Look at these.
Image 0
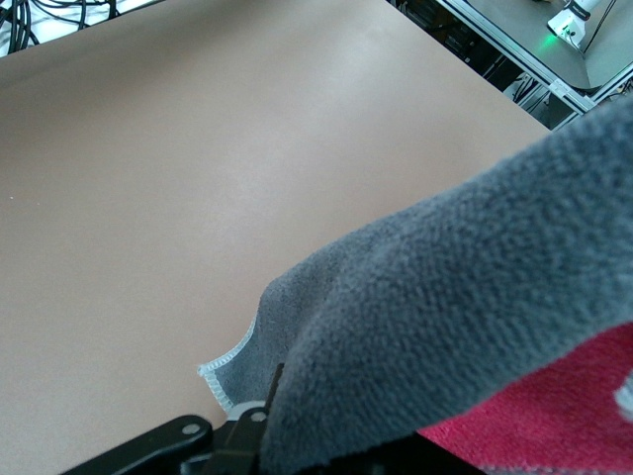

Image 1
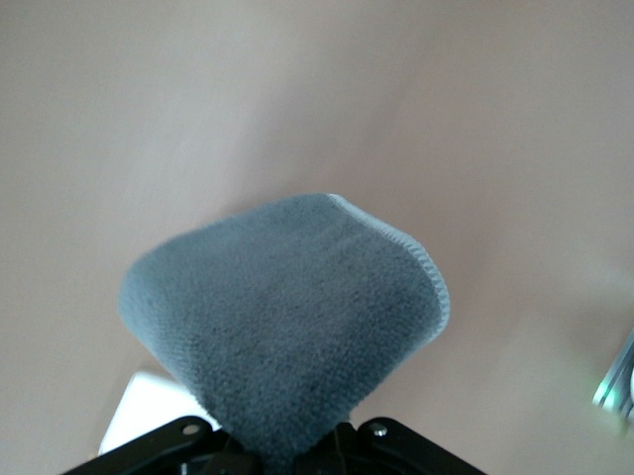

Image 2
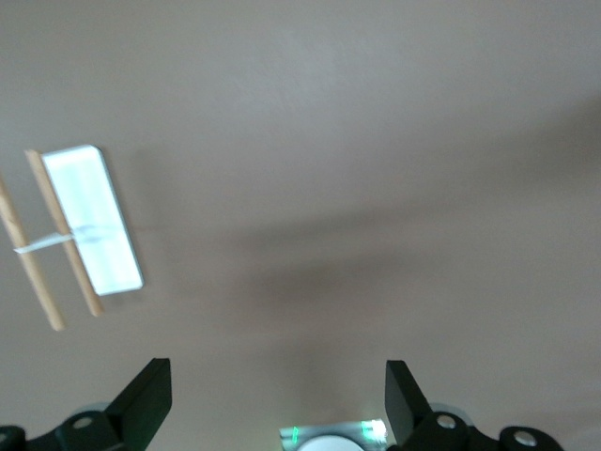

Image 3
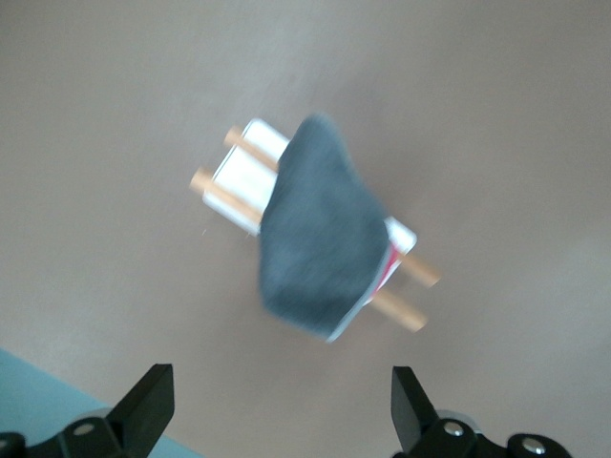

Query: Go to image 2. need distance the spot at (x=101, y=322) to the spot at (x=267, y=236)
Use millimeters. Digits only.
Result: 344
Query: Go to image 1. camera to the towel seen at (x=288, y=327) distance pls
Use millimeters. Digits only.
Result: 132
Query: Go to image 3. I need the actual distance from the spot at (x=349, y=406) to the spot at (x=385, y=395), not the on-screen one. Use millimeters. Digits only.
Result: 50
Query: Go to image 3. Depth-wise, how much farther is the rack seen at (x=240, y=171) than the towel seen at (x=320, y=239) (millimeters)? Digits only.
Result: 113
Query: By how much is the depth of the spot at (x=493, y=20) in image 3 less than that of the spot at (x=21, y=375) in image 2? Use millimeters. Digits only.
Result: 273
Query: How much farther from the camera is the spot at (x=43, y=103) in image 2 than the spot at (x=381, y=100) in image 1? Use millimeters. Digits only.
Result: 147
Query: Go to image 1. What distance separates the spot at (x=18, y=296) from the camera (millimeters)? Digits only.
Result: 358
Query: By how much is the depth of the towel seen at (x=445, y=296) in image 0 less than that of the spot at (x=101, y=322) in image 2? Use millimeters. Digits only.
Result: 569
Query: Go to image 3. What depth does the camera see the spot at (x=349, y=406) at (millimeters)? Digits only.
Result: 497
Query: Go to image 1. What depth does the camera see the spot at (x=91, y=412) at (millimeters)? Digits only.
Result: 387
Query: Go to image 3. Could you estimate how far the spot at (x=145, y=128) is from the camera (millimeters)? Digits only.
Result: 400
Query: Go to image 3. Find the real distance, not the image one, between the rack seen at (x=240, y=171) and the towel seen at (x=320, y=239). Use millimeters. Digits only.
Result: 160
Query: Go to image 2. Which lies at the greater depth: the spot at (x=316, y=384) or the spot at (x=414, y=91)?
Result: spot at (x=316, y=384)
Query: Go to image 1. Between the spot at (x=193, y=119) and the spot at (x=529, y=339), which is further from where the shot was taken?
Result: spot at (x=529, y=339)
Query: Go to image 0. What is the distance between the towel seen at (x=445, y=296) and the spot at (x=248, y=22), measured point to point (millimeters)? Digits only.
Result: 842
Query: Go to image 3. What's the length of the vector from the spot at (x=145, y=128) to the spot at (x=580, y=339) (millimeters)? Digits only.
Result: 624
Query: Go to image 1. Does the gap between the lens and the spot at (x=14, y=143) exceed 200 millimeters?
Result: Yes.
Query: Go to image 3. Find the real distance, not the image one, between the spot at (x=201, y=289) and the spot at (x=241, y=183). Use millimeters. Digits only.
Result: 136
